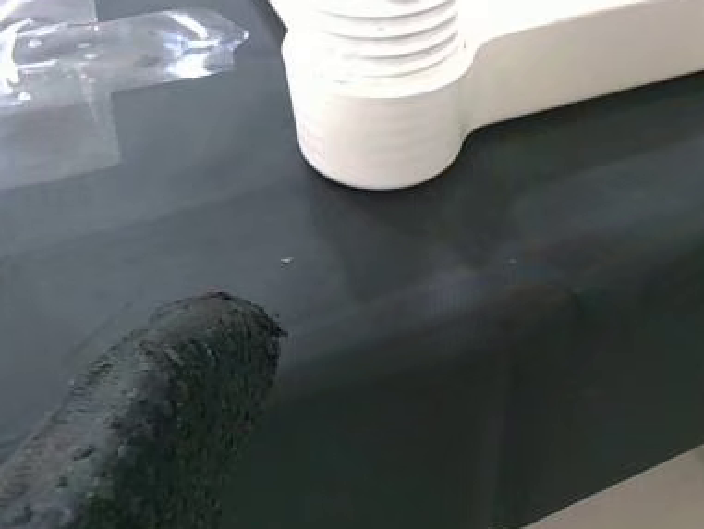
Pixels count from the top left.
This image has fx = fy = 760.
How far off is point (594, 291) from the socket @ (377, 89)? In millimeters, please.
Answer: 90mm.
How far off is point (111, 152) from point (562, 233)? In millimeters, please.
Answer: 154mm.
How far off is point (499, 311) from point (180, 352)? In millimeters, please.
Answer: 152mm.
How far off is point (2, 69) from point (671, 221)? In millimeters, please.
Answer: 257mm.
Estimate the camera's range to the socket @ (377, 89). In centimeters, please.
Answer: 22.1cm.
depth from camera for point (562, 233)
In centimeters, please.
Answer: 23.2cm.
